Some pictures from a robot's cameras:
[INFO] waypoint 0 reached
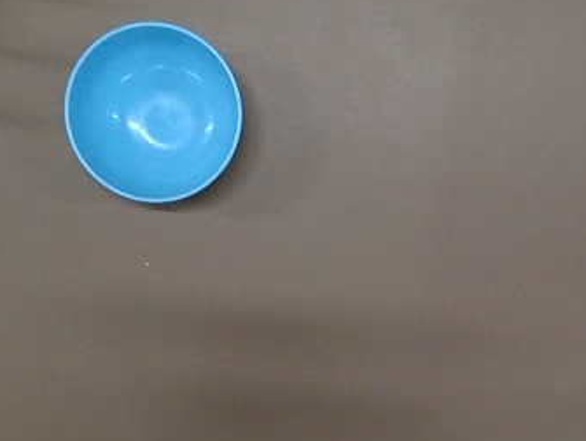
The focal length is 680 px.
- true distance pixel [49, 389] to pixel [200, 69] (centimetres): 30.6
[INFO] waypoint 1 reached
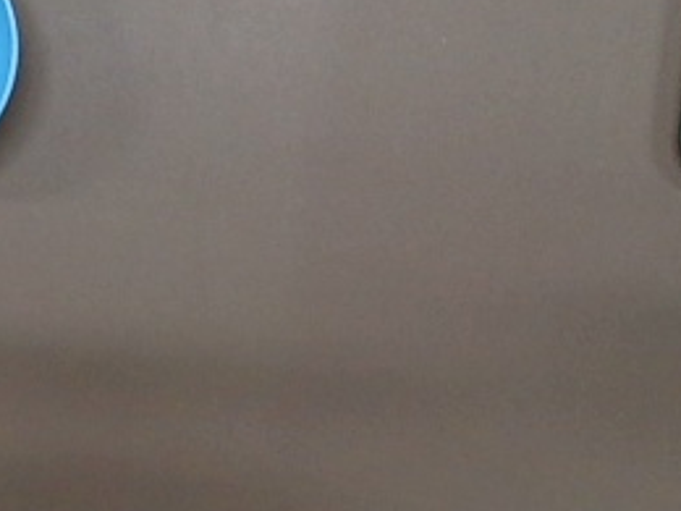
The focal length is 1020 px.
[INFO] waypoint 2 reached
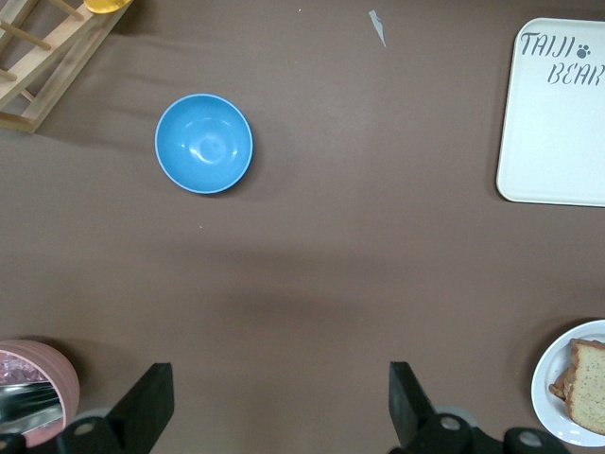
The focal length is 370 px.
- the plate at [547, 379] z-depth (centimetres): 59.8
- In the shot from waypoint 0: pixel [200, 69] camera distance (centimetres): 54.5
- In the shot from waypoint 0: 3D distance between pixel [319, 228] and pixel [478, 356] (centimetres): 17.8
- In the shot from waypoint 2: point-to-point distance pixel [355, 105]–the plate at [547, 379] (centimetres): 54.2
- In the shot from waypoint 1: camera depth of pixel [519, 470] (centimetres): 62.3
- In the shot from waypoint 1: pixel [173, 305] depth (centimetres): 57.3
